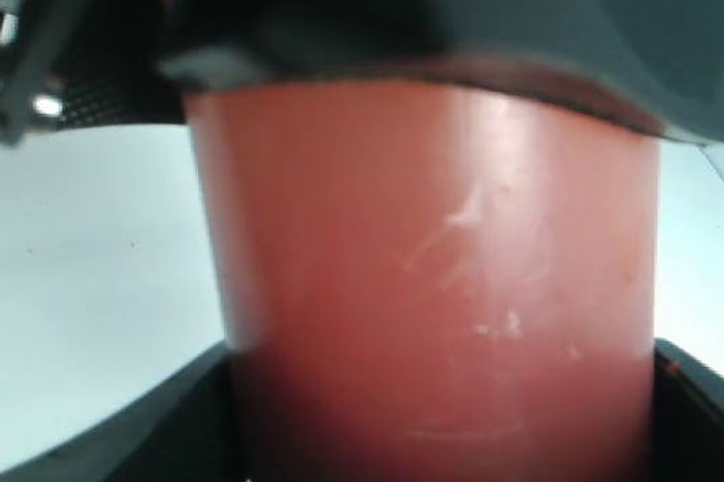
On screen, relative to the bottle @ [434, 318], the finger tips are lower.
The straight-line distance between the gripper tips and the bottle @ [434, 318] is 4.8 centimeters.
